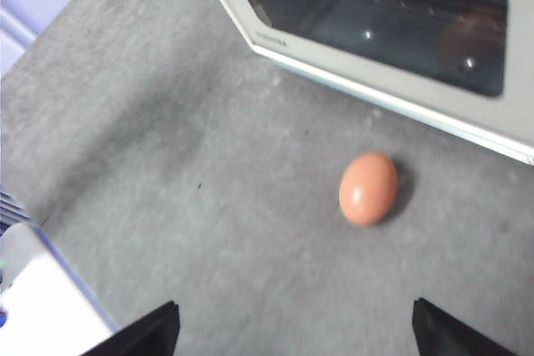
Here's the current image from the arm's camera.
Q1. Is the gripper's horizontal pixel coordinate smaller or larger than the egg at 367,189's, when x is measured from the right edge of the camera image? Answer in JSON.
A1. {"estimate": "larger"}

Q2. If a right-to-left scan line sweeps across the photo, does it pass the gripper before or after the egg at 367,189? Answer in JSON.
A2. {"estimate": "after"}

